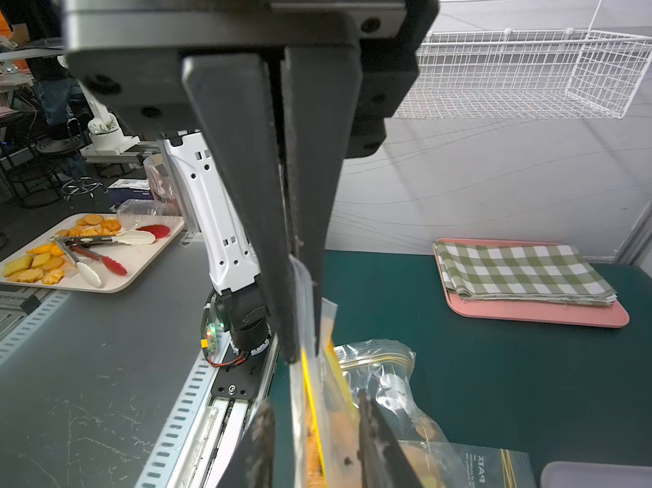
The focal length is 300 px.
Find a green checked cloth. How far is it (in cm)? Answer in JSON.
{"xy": [519, 273], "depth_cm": 64.5}
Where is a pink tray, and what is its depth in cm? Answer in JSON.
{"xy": [515, 310], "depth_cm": 57.0}
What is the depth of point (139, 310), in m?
0.60
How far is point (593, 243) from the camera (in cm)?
68.5
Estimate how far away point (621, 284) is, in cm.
63.0
